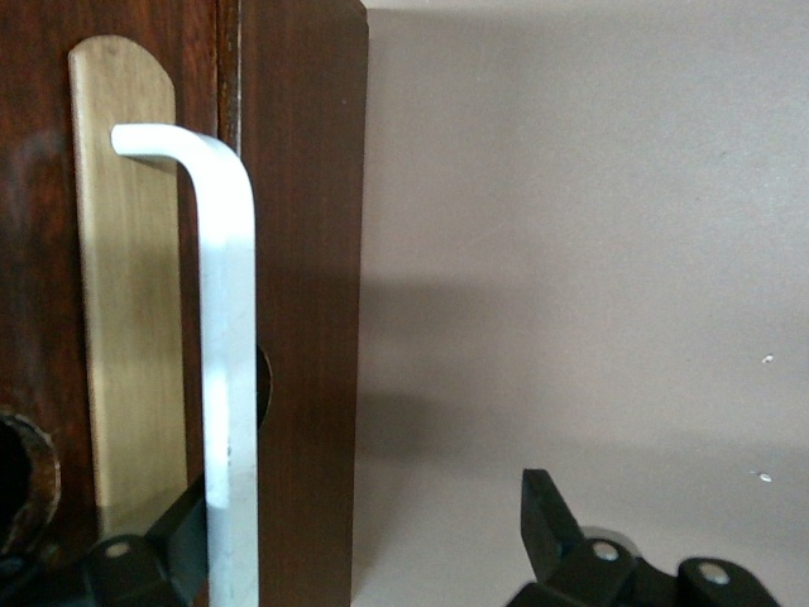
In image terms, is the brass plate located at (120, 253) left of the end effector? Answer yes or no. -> yes
